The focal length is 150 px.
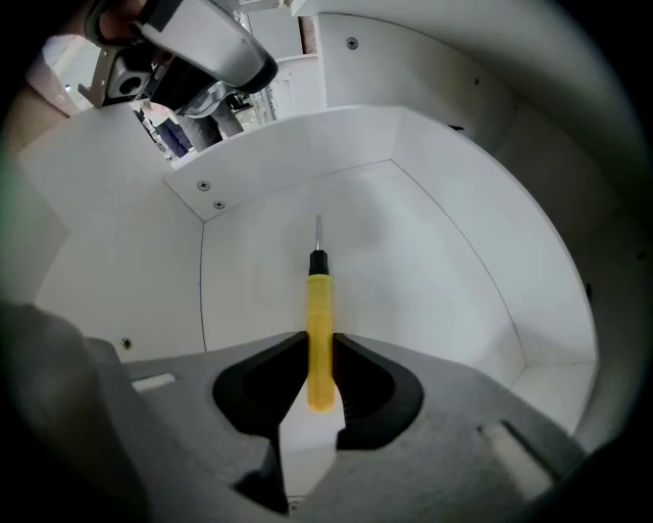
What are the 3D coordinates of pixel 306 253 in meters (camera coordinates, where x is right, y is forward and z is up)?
(-0.015, 0.144, 0.004)

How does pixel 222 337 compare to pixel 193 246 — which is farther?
pixel 193 246

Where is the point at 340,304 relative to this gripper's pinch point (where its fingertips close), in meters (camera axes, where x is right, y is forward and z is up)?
(0.021, 0.014, 0.015)

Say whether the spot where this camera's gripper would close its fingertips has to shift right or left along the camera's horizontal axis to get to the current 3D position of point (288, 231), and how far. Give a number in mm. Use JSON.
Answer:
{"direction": "left", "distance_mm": 29}

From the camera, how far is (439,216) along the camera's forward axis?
0.446 ft

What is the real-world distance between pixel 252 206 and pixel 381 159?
0.600ft

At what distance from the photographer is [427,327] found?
0.10m

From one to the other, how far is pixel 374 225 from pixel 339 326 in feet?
0.32

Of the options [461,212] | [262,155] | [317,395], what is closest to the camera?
[317,395]

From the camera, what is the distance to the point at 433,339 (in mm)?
95

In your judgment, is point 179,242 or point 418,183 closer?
point 179,242

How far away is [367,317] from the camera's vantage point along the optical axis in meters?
0.11

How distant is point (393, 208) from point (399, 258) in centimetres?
5.7

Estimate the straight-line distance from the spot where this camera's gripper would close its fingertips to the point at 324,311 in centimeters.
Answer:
1.7

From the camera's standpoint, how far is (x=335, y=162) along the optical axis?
0.573ft

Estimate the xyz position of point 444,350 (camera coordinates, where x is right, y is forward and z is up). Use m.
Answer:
(0.093, 0.089, -0.071)

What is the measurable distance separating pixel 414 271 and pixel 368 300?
0.156ft

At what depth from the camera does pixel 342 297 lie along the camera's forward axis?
0.402 ft

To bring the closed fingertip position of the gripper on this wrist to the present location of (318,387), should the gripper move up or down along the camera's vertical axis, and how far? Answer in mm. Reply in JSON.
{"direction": "down", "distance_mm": 43}

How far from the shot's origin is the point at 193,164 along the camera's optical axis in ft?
0.39

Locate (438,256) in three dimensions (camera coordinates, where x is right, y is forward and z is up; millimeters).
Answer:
(104, 120, 1)

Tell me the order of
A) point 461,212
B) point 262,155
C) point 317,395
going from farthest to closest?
1. point 262,155
2. point 461,212
3. point 317,395

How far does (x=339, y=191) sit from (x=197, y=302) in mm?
201

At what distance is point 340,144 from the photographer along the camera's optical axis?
0.16 metres

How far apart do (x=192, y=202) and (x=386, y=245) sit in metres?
0.23

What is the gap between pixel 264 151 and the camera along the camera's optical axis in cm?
13.9
